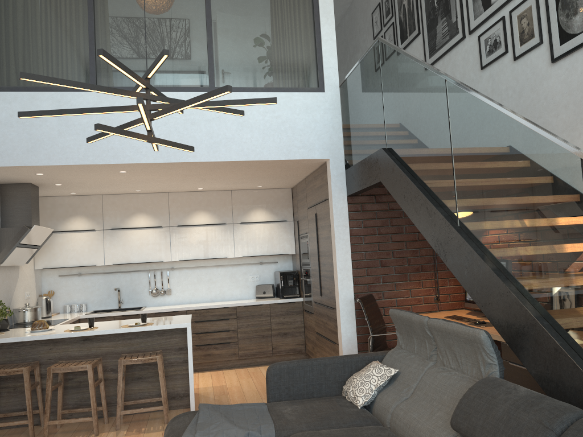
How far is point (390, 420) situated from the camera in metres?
3.06

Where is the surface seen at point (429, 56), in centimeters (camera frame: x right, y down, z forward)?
(159, -186, 580)

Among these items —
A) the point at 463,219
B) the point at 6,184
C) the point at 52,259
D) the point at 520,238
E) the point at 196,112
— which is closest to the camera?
the point at 520,238

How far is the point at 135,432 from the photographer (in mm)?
4317

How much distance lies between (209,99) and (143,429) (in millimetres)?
3412

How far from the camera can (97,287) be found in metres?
6.94

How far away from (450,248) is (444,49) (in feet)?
10.3

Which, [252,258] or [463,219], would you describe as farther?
[252,258]

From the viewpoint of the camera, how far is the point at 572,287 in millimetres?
2196

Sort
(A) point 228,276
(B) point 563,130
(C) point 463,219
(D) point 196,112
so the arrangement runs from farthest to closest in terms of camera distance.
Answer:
(A) point 228,276, (D) point 196,112, (B) point 563,130, (C) point 463,219

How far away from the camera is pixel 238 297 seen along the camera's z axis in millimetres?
7281

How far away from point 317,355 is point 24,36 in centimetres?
462

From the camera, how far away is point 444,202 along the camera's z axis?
327cm

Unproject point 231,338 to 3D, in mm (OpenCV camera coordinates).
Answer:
(-790, 1575, 6637)

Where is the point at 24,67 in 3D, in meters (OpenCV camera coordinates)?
(-2.52, -1.43, 4.77)

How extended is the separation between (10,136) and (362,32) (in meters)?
5.47

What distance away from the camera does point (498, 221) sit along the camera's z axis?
2.71 meters

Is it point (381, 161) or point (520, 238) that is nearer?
point (520, 238)

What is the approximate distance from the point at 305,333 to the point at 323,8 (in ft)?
13.2

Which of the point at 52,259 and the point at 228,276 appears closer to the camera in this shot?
the point at 52,259

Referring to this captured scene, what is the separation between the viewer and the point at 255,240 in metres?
7.08

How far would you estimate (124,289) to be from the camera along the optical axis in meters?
7.00

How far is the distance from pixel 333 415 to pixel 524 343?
1285 millimetres
